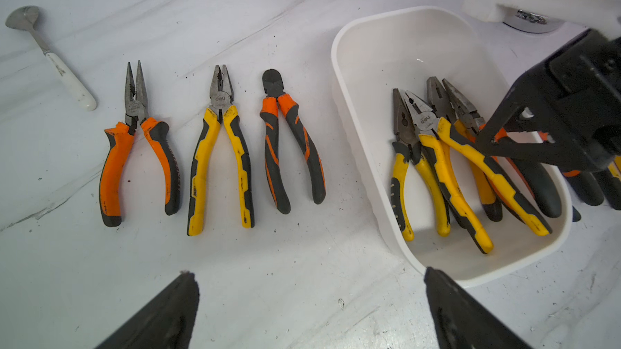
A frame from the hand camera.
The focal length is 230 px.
Query: State the up/down offset of the yellow pliers @ (221,112) from the gripper's pointing line in the gripper's own frame. In cm, please. Format: JSON Use signs: + is up.
Result: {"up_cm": 0.6}
Query: Along the gripper's pointing direction, would the yellow pliers @ (221,112) lie beyond a 8.8 cm advance? Format: JSON
Result: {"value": true}
Query: So is the yellow pliers @ (221,112) left of the fingers, or right of them? Format: JSON
Result: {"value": "left"}
